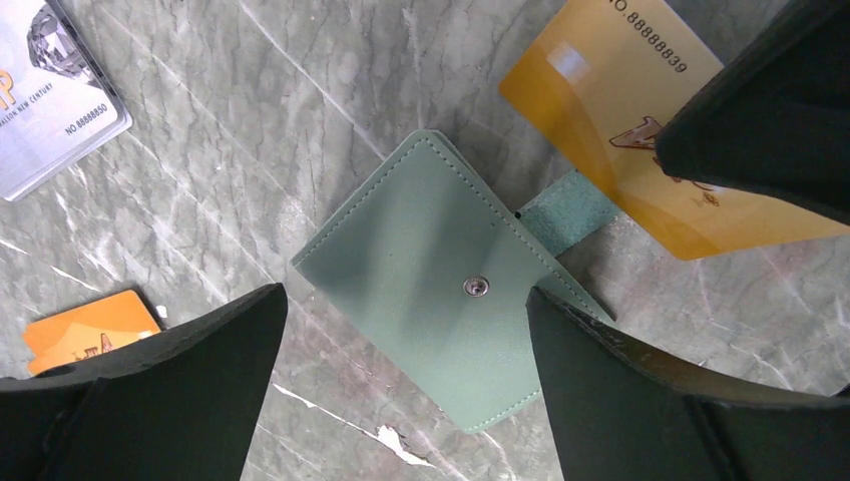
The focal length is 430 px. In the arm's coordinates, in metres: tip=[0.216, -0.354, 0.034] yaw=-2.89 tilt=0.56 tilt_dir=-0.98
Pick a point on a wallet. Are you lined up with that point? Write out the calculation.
Wallet: at (426, 263)
Going straight down, the gripper lands at: (411, 284)
Offset right in the picture ≈ 0.005 m
Offset up in the picture ≈ 0.009 m
Picture right, in the arm's axes = (cos(yaw), sin(yaw)) = (cos(-2.89), sin(-2.89)) = (-0.969, -0.249)
Picture up, in the arm's axes = (-sin(yaw), cos(yaw)) = (0.249, -0.969)
Move = offset right × picture right + offset up × picture up = 0.005 × (-0.969, -0.249) + 0.009 × (0.249, -0.969) = (-0.003, -0.010) m
New position = tip + move = (0.216, -0.354) + (-0.003, -0.010) = (0.213, -0.364) m
Length of the move = √((-0.003)² + (-0.010)²) = 0.010 m
Lined up (within 0.02 m)? 0.010 < 0.02, so yes
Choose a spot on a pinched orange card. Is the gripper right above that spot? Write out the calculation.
Pinched orange card: at (617, 64)
Going straight down, the gripper lands at: (411, 284)
Offset right in the picture ≈ 0.058 m
Offset up in the picture ≈ 0.074 m
Picture right, in the arm's axes = (cos(yaw), sin(yaw)) = (cos(-2.89), sin(-2.89)) = (-0.969, -0.249)
Picture up, in the arm's axes = (-sin(yaw), cos(yaw)) = (0.249, -0.969)
Move = offset right × picture right + offset up × picture up = 0.058 × (-0.969, -0.249) + 0.074 × (0.249, -0.969) = (-0.038, -0.086) m
New position = tip + move = (0.216, -0.354) + (-0.038, -0.086) = (0.178, -0.440) m
Length of the move = √((-0.038)² + (-0.086)²) = 0.094 m
Lined up (within 0.02 m)? 0.094 ≥ 0.02, so no
